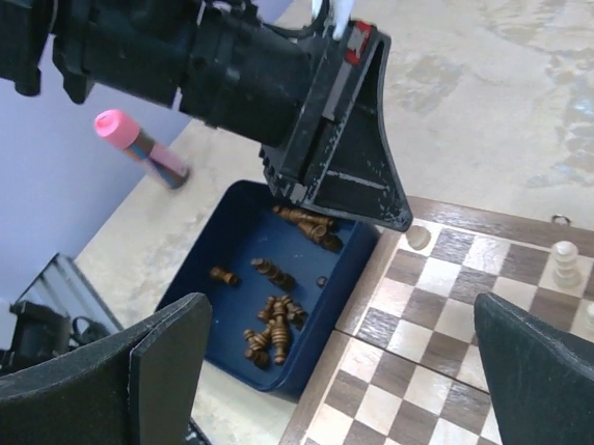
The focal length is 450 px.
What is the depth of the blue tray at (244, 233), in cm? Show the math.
Real size: about 17.0 cm
Edge pixels: (220, 367), (291, 224)
Size in the image = sqrt((291 - 220)^2 + (367 - 224)^2) = 160 px
Depth = focal length * real size / size in the image = 450 * 17.0 / 160 = 47.8 cm
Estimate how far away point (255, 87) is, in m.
0.218
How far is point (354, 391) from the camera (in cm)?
36.2
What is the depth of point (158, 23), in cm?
19.6
